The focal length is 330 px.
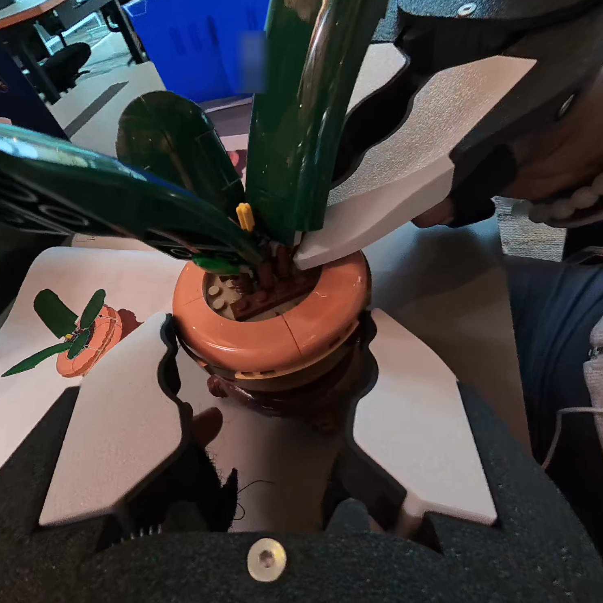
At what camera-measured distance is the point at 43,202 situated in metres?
0.059

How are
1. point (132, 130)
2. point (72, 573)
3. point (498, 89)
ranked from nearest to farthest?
point (72, 573), point (132, 130), point (498, 89)

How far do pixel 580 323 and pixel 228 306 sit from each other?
0.262 metres

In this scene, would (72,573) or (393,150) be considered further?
(393,150)

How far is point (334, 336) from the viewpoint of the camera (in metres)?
0.110

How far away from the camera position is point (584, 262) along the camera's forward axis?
353 mm

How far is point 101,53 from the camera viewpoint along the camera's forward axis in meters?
3.756

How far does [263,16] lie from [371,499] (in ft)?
1.473

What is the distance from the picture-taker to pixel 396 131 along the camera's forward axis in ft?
0.392

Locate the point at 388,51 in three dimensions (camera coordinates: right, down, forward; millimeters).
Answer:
(31, -95, 141)

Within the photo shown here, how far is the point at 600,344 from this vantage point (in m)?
0.209

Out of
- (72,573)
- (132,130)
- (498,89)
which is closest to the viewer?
(72,573)

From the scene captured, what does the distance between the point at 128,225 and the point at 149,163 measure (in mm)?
28

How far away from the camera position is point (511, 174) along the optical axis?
0.136 m

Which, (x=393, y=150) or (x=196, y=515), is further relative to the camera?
(x=393, y=150)

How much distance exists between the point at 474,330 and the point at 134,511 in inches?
6.82

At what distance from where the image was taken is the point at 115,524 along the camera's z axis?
0.053m

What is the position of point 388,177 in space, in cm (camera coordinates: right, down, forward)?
(2.6, -3.8, 11.1)

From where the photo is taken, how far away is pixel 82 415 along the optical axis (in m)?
0.072

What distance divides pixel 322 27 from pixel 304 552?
105mm

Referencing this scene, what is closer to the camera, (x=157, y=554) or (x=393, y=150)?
(x=157, y=554)

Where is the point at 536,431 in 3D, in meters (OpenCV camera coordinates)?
(0.151, 0.087, 0.224)

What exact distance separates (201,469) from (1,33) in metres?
2.845
